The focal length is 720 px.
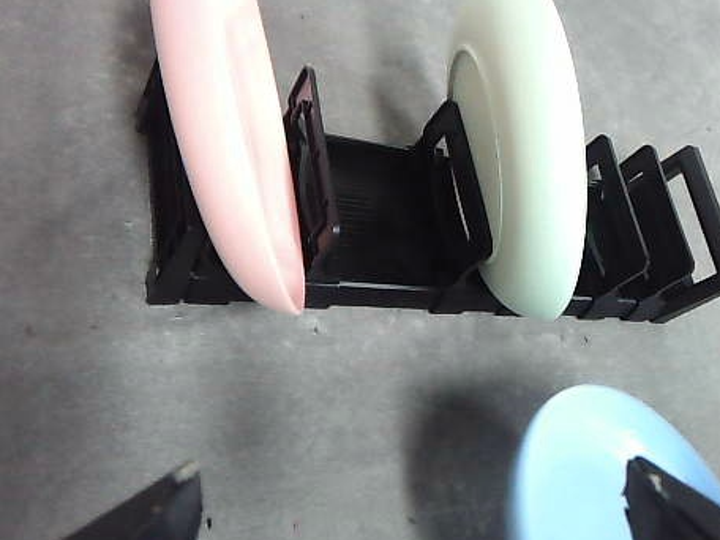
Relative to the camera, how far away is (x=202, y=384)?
1.222 feet

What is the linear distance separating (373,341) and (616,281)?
0.596ft

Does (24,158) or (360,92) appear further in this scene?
(360,92)

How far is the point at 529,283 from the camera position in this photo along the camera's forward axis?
36.9 cm

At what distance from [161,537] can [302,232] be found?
310 mm

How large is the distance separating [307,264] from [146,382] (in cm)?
10.3

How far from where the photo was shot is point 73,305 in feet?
1.190

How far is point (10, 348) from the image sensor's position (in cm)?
34.1

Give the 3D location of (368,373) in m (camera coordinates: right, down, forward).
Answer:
(0.005, 0.061, 0.418)

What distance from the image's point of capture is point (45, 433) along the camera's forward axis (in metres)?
0.331

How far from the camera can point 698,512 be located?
0.094m

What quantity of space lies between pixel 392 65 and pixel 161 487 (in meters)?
0.479

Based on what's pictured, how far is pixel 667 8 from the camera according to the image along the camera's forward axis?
0.797 m

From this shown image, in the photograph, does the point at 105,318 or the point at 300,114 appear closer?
the point at 105,318

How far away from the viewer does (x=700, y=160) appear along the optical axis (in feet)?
1.680

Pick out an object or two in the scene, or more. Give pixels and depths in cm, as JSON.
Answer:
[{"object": "blue plate", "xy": [592, 531], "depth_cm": 35.3}, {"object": "pink plate", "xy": [221, 106], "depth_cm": 25.6}, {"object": "rack", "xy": [373, 215], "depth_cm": 46.8}, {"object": "pale green plate", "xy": [529, 138], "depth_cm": 32.8}]

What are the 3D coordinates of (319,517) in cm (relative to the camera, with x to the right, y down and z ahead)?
(-2.1, 12.8, 36.7)

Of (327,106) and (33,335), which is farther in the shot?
(327,106)
